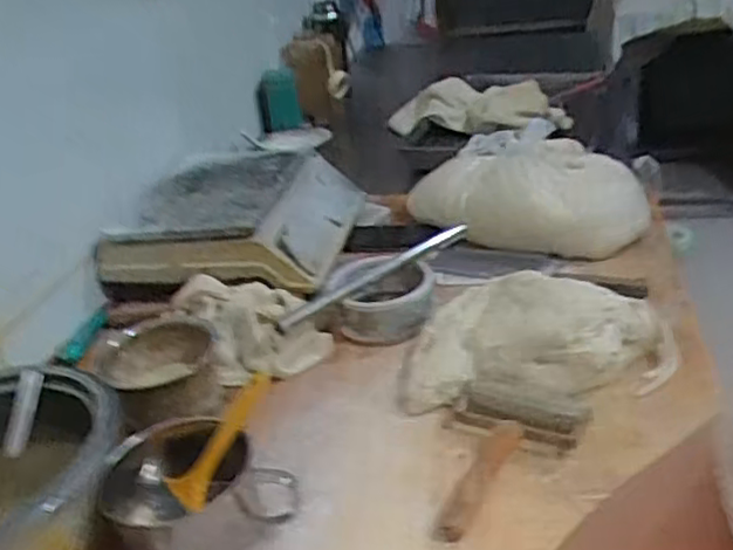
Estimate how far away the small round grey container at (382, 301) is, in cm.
99.9
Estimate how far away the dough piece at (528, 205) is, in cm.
116.2
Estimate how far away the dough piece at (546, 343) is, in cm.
86.6
